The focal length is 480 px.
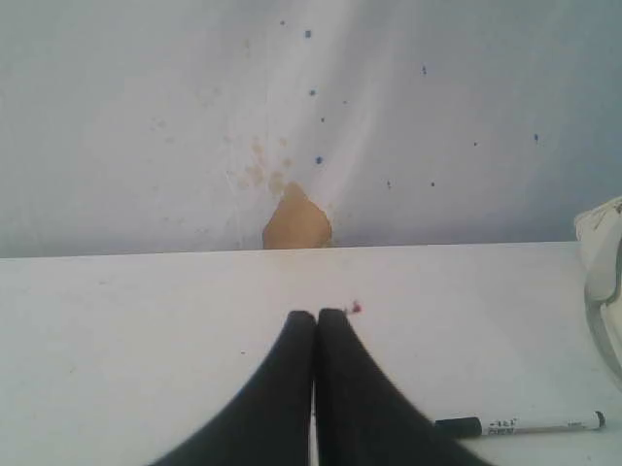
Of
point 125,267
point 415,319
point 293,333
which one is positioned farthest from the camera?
point 125,267

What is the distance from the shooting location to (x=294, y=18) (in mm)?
680

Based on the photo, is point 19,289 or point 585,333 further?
point 19,289

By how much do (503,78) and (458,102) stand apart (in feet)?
0.24

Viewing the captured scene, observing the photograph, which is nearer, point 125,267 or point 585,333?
point 585,333

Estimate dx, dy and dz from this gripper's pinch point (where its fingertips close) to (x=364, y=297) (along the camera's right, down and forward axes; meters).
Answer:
(0.068, 0.078, 0.488)

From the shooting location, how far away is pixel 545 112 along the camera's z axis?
75.1 centimetres

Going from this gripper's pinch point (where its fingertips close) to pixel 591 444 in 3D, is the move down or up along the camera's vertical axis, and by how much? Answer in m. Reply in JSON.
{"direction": "down", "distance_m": 0.142}

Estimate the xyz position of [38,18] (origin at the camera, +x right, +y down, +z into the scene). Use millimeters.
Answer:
(-369, -262, 655)

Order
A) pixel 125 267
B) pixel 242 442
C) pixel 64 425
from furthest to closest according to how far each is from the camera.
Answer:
pixel 125 267
pixel 64 425
pixel 242 442

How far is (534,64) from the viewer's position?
2.366ft

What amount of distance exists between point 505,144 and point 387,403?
0.77 meters

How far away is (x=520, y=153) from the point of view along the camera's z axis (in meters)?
0.78

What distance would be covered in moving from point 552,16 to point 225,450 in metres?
0.79

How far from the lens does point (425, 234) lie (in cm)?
82.3

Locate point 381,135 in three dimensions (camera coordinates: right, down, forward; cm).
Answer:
(11.2, -12.0, 75.1)

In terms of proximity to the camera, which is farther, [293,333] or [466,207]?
[466,207]

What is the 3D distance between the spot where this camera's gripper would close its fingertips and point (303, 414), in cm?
4.7

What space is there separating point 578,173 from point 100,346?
753mm

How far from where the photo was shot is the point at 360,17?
0.68m

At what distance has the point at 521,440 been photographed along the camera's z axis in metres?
0.36

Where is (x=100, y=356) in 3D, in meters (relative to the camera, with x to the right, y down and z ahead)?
(-0.218, 0.151, 0.501)

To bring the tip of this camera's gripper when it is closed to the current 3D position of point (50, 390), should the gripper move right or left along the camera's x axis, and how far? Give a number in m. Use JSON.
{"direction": "left", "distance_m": 0.244}

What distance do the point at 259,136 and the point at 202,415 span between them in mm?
439

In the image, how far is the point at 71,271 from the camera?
71.2 cm

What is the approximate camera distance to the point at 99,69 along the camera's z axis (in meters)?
0.69

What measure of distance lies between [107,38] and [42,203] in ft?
0.94
